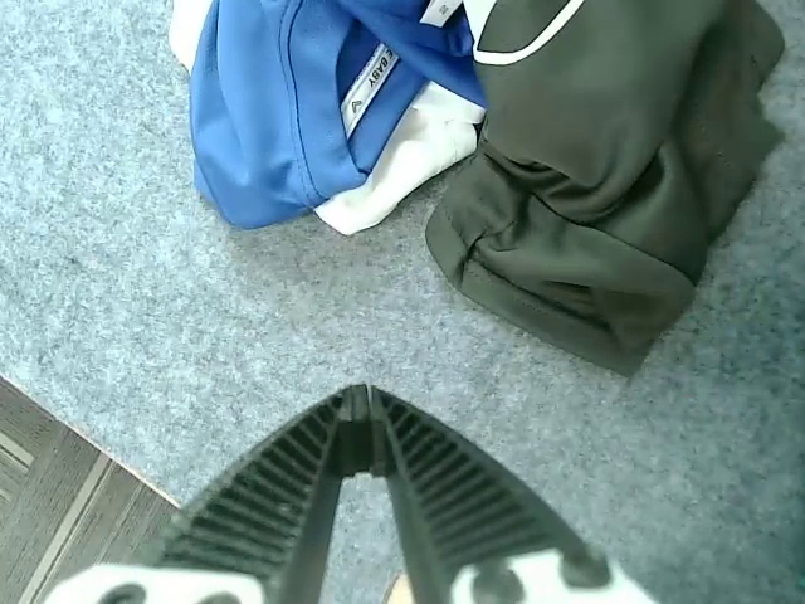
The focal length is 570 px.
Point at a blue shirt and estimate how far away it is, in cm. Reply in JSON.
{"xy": [271, 112], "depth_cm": 22.8}
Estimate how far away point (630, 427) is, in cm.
24.7
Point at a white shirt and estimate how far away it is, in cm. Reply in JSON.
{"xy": [403, 162], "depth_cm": 24.3}
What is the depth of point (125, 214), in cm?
29.2
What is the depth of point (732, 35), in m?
0.210
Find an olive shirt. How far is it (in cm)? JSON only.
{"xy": [603, 189], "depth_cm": 21.5}
